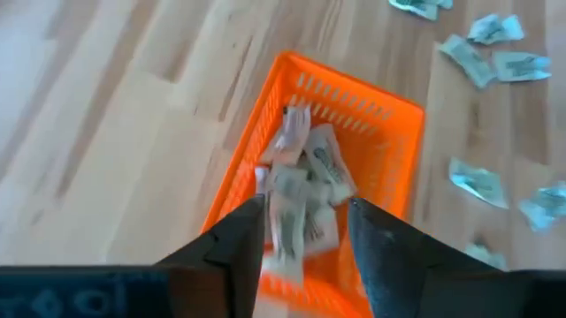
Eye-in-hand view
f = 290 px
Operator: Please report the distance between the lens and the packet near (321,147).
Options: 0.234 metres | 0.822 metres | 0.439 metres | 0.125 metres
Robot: 0.234 metres
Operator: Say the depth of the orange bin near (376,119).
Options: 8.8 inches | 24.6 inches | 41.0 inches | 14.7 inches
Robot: 8.8 inches
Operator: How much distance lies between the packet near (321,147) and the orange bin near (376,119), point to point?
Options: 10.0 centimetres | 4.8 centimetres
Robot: 4.8 centimetres
